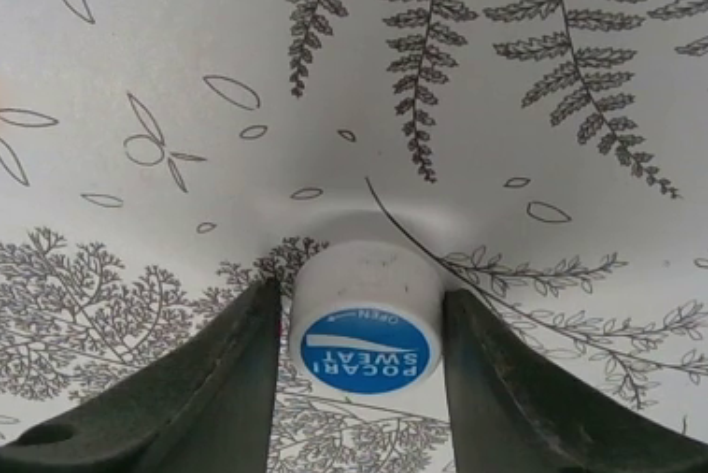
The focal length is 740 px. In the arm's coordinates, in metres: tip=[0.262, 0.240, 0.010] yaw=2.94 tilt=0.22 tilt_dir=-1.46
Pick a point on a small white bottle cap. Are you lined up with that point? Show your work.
Small white bottle cap: pixel (367, 316)
Where the gripper would land: (359, 300)
Gap right in the picture ≈ 0.002 m
Gap up in the picture ≈ 0.009 m, after correcting for the viewing angle (in raw pixels, the point is below the landing spot)
Picture right, in the arm's axes = (cos(yaw), sin(yaw)) = (cos(2.94), sin(2.94)) = (-0.980, 0.200)
Picture up, in the arm's axes = (-sin(yaw), cos(yaw)) = (-0.200, -0.980)
Move = gap right × picture right + gap up × picture up = 0.002 × (-0.980, 0.200) + 0.009 × (-0.200, -0.980) = (-0.004, -0.008) m
New position = tip + move = (0.262, 0.240) + (-0.004, -0.008) = (0.258, 0.232) m
Distance to move = √((-0.004)² + (-0.008)²) = 0.009 m
Lined up (within 0.02 m)? 0.009 < 0.02, so yes
